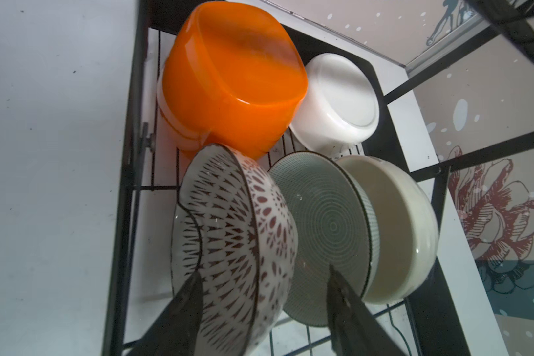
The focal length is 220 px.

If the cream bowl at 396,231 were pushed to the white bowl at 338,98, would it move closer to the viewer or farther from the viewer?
Farther
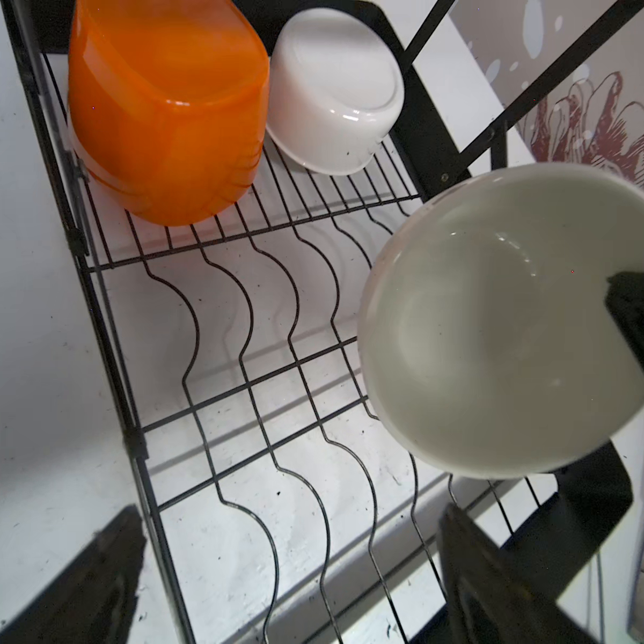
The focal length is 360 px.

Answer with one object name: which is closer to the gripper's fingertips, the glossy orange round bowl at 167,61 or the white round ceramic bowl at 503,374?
The white round ceramic bowl
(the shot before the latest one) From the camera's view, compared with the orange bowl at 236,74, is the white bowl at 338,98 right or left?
Right
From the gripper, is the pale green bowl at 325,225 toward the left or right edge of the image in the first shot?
Right
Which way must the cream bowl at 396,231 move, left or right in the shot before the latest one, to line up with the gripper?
Left
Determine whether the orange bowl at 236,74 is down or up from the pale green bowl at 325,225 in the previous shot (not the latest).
Up
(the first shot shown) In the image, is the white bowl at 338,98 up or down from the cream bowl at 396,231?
Up
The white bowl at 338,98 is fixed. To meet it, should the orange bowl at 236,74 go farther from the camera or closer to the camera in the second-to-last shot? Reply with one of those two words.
Farther
